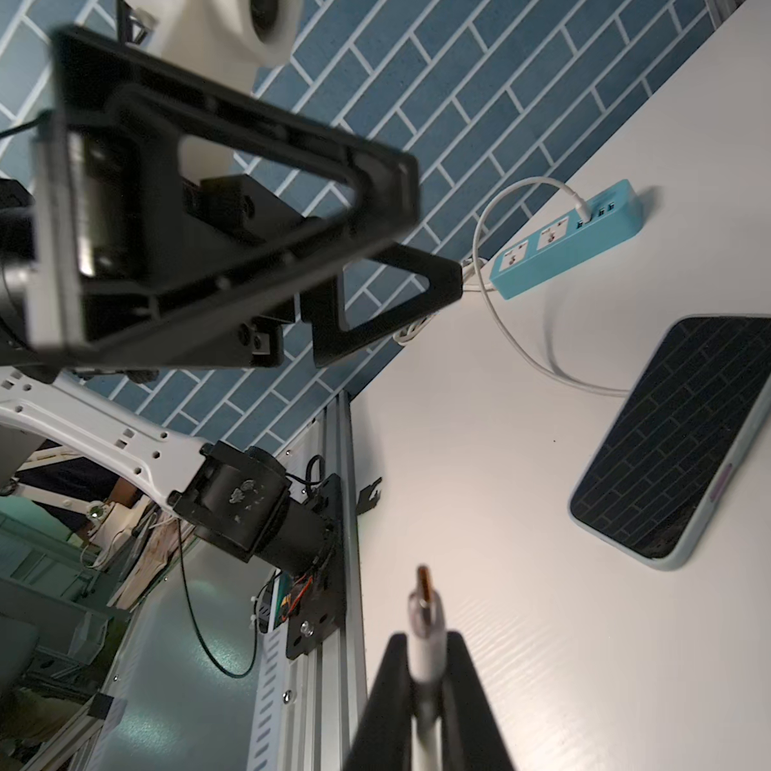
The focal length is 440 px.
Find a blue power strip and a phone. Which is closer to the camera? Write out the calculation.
Blue power strip: at (570, 240), depth ~ 42.5 cm
Phone: at (648, 493), depth ~ 23.9 cm
Comparison: 23.9 < 42.5
Closer to the camera: phone
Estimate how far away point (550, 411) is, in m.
0.351
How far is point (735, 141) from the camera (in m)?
0.388
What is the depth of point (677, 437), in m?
0.246
